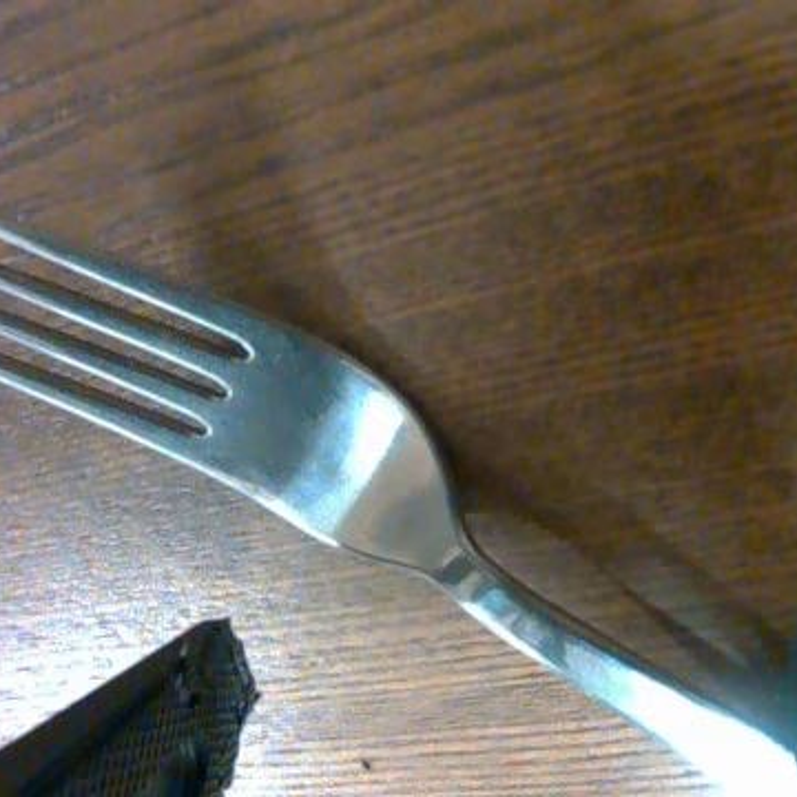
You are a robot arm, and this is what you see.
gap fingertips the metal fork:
4.0 cm
